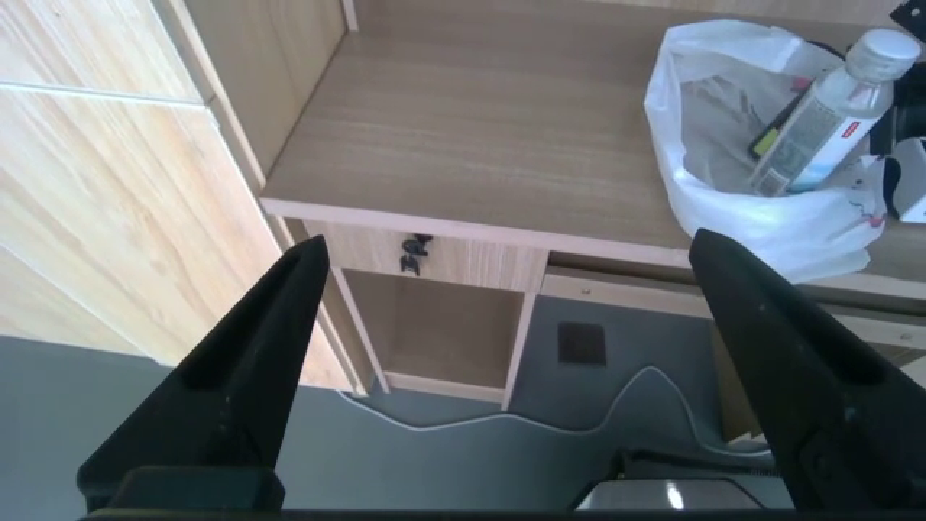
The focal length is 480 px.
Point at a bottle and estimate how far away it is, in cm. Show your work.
Location: (847, 100)
Endpoints: (808, 91), (860, 138)
Apparent size = √((860 − 808)² + (138 − 91)²) = 70 px
True size ≈ 5.5 cm
Distance = focal length × true size ÷ apparent size = 480 × 5.5 ÷ 70 = 37.7 cm
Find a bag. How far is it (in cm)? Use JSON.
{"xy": [734, 65], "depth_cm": 53.1}
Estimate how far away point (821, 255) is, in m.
0.419
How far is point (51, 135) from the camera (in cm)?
48.3
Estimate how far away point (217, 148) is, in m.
0.456
